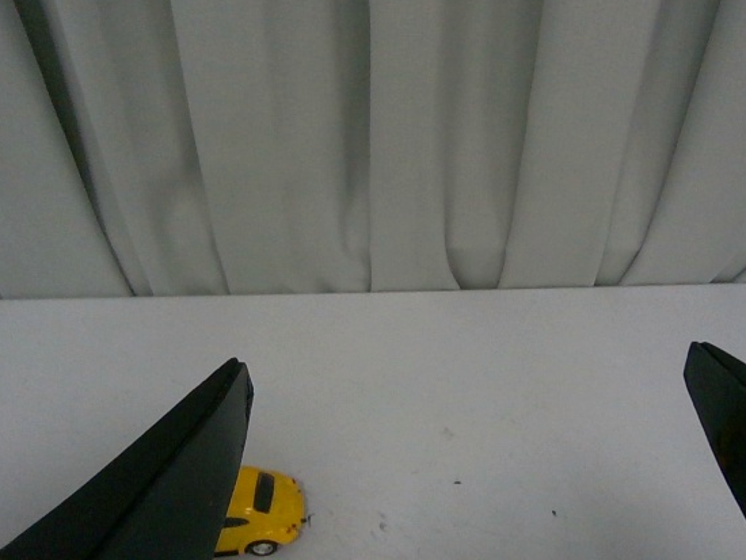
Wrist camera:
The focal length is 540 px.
What lateral offset separates the yellow beetle toy at (259, 511) from the gripper's fingertips? In cm, please. No need to be exact. Answer in JSON. Positive means right. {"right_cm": -9}
How far does the hand have to reach forward to get level with the yellow beetle toy at (259, 511)? In cm, please. No need to be exact. Answer in JSON. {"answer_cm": 12}
Per the end effector's camera, does it need to go up or down to point at the yellow beetle toy at (259, 511)? Answer in JSON. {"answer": "down"}
